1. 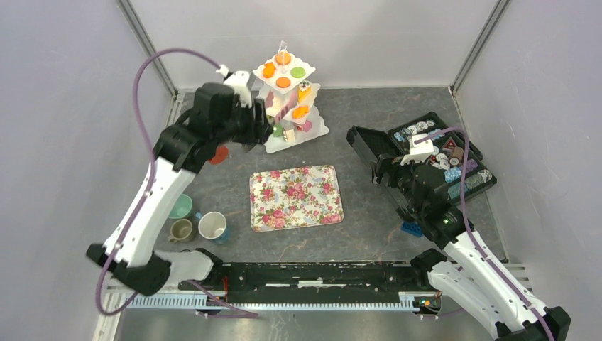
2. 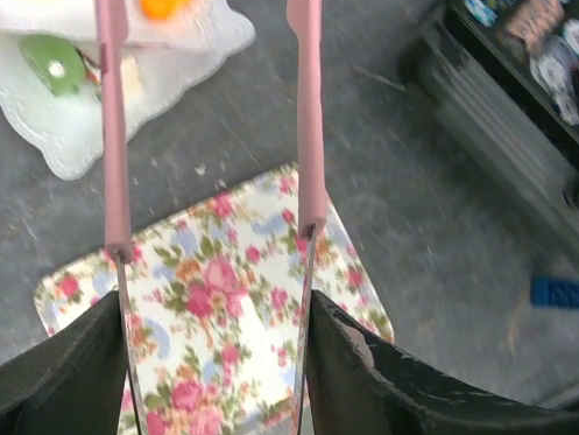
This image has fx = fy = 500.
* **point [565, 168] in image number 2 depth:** 0.396 m
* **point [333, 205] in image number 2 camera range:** 0.537 m
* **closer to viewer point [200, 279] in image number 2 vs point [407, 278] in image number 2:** point [200, 279] in image number 2
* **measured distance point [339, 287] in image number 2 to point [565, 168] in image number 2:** 0.222 m
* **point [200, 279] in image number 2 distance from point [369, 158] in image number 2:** 0.225 m
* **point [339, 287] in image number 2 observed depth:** 0.521 m
